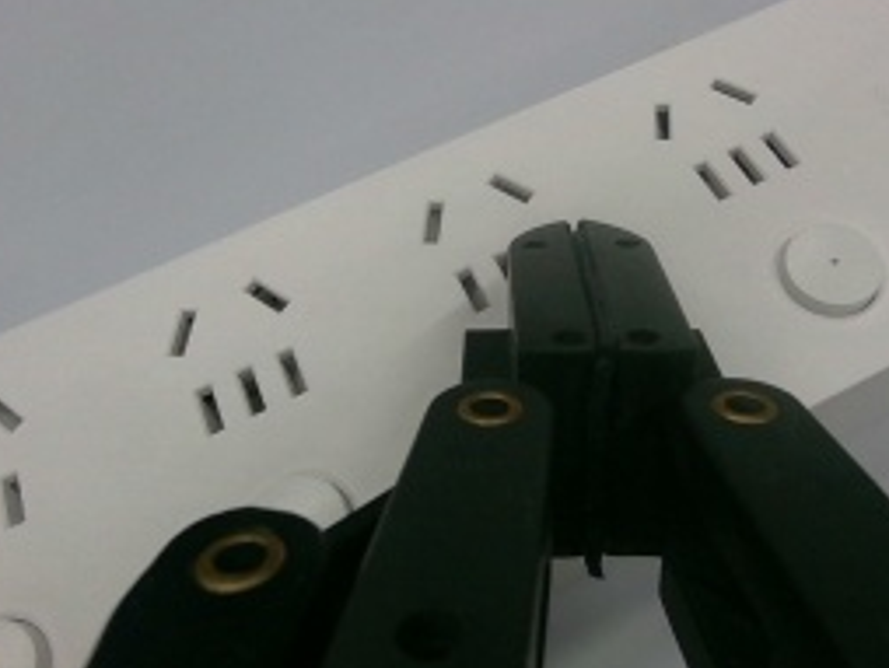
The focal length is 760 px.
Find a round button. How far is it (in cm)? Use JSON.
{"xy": [831, 271], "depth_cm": 11.2}
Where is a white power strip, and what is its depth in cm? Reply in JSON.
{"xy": [218, 313], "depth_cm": 11.9}
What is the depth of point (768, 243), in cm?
11.7
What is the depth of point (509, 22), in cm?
18.7
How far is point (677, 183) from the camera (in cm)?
12.3
